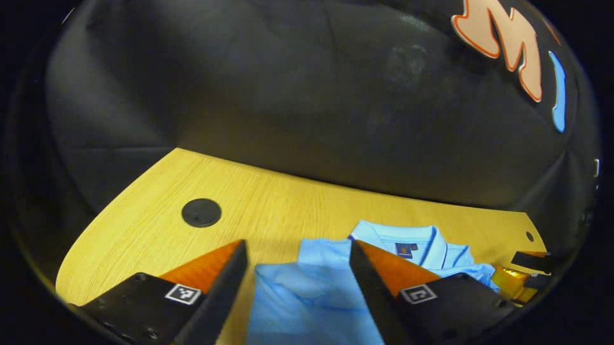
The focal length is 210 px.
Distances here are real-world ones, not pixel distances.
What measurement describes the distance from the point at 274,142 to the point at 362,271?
0.768 feet

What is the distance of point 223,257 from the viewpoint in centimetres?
11.2

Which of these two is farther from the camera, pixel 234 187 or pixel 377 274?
pixel 234 187

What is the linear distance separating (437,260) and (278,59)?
38.8 cm

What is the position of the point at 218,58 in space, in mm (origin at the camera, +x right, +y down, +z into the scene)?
(-121, -177, 217)

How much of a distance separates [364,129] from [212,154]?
0.248m

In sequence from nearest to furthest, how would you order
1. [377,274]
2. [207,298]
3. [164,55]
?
[207,298], [377,274], [164,55]

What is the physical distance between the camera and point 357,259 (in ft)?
0.439

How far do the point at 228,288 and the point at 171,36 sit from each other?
0.359m

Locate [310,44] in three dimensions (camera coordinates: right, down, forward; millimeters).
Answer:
(5, -179, 204)

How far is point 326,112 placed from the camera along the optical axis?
0.859 ft

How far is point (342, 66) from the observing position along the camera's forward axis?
8.63 inches

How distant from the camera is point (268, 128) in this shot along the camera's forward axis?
0.283m

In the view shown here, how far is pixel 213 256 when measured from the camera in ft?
0.364

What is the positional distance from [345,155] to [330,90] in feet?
0.366

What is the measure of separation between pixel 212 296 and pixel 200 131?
0.294 m

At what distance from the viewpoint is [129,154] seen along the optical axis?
0.286 metres

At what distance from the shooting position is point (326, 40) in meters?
0.199

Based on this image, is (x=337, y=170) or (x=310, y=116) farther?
(x=337, y=170)

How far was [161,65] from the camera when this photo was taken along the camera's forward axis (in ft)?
0.702

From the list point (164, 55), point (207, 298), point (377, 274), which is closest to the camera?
point (207, 298)

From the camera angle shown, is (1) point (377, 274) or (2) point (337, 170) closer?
(1) point (377, 274)

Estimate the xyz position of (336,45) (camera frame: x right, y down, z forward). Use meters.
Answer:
(0.038, -0.176, 0.202)
